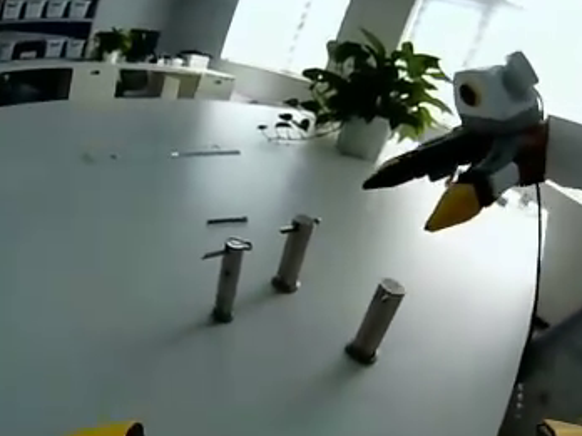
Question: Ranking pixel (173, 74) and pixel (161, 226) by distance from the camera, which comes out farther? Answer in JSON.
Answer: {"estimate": "pixel (173, 74)"}

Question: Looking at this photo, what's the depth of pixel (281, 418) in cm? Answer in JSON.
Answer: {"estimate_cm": 18.5}

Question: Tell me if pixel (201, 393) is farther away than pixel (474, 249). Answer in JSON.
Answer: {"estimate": false}

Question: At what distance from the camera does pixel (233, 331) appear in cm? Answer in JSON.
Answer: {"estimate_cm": 24.5}

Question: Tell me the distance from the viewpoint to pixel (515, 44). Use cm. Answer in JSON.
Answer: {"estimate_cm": 195.7}

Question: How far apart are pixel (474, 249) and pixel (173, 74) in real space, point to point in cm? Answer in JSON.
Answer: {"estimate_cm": 353.3}

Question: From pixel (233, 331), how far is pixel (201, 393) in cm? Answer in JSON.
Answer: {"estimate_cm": 6.2}

